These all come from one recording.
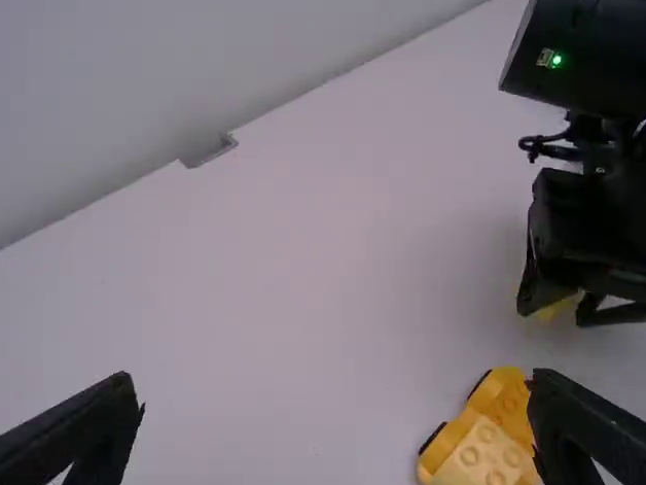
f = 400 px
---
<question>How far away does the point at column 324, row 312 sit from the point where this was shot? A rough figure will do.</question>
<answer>about 13in</answer>
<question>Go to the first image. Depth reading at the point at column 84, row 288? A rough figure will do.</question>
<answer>about 14in</answer>
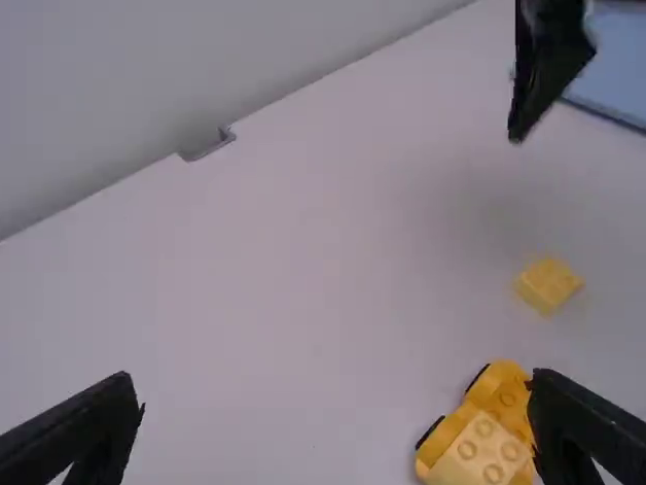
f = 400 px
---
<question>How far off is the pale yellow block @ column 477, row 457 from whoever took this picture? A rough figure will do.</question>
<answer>about 8in</answer>
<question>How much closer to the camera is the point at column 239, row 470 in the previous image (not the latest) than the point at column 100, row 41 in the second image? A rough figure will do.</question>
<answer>5in</answer>
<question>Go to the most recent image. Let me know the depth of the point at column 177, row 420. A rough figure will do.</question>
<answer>about 11in</answer>
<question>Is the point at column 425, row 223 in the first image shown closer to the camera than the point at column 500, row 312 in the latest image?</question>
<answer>no</answer>
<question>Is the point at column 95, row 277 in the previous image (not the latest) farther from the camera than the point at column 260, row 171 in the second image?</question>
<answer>no</answer>
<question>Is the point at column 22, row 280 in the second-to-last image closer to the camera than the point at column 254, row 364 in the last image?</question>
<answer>no</answer>
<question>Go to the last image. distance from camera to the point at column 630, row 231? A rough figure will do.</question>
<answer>about 14in</answer>
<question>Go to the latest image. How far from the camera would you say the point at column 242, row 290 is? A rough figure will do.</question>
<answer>about 13in</answer>
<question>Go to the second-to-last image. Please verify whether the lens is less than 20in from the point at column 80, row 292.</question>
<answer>yes</answer>
